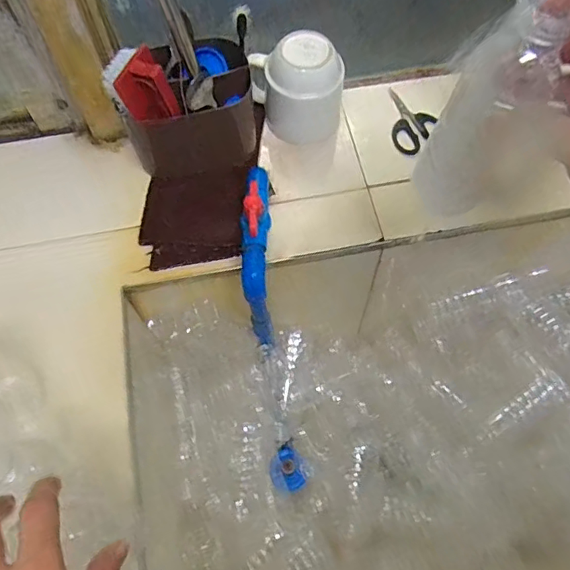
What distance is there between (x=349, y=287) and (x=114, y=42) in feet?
1.551

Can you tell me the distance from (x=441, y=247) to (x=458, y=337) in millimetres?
152

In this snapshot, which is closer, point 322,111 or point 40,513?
point 40,513

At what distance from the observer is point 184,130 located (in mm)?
598

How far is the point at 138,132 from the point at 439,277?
51.2cm

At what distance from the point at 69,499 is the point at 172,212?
1.083 feet

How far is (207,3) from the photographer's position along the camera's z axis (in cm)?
58.4

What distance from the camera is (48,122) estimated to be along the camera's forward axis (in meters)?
0.673

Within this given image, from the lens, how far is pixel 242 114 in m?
0.607

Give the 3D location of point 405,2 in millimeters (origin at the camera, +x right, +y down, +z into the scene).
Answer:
(151, -353, 642)

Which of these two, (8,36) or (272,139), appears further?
(272,139)

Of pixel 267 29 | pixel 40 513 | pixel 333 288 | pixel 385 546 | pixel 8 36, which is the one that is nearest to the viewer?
pixel 40 513

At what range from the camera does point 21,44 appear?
569 millimetres

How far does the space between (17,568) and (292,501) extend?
1.653ft

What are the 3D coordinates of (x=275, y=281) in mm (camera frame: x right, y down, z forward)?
(-15, -6, 828)

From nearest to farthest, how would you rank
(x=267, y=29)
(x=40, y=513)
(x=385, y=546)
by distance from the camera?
(x=40, y=513), (x=267, y=29), (x=385, y=546)

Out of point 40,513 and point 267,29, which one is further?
point 267,29

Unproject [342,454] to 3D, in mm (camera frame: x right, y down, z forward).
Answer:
(86, 252, 766)

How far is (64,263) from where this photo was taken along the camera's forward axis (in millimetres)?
678

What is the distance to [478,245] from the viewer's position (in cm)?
81.2

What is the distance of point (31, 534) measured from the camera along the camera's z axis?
29.0 centimetres

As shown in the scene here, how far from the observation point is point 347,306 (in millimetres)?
833

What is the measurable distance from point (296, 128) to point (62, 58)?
282 mm
